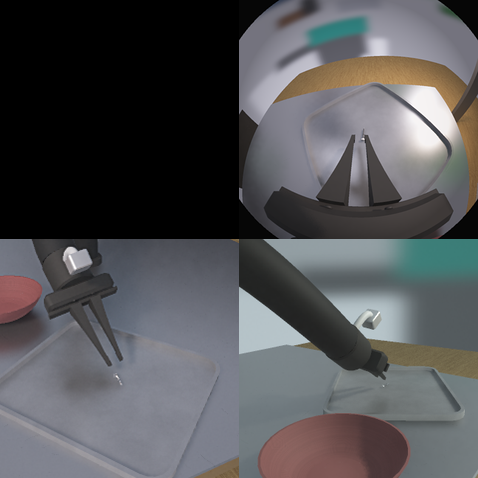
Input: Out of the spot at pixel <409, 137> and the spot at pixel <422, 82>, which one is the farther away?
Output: the spot at pixel <422, 82>
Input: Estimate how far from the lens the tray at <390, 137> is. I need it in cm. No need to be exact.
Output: 17cm
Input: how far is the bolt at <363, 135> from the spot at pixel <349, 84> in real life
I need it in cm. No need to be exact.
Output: 208cm
